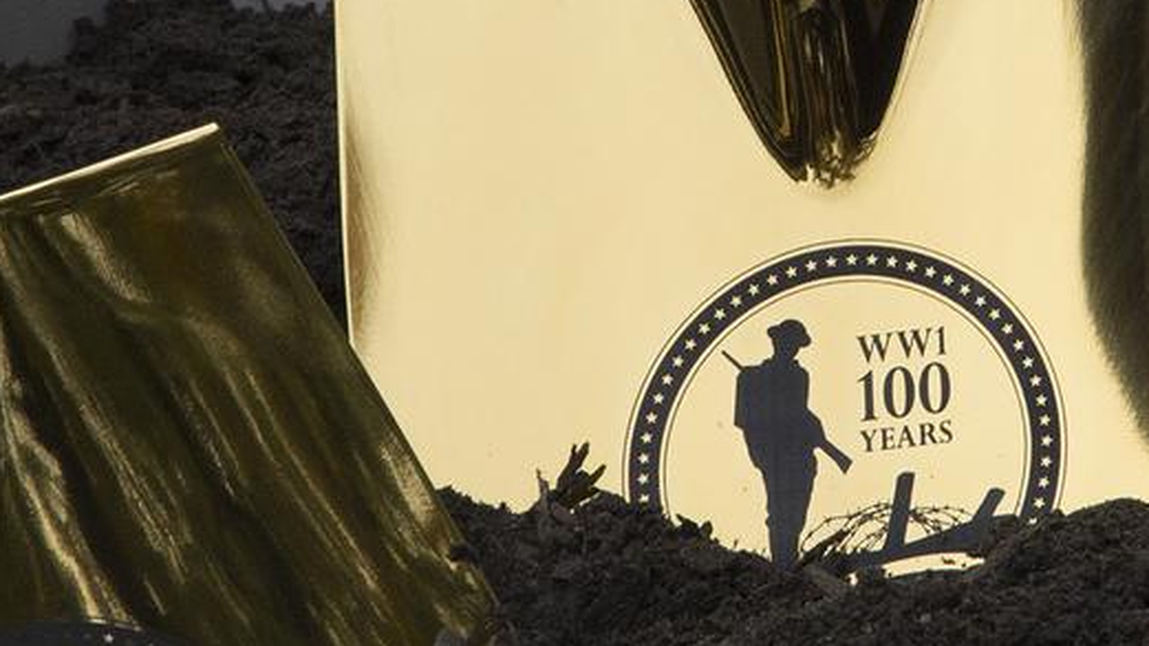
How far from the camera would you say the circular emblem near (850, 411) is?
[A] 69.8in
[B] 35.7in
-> B
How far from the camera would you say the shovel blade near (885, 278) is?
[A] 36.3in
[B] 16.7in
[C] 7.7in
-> A
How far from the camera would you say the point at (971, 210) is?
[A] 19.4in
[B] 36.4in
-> B
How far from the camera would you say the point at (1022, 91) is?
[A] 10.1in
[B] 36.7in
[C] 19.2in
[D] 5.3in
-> B
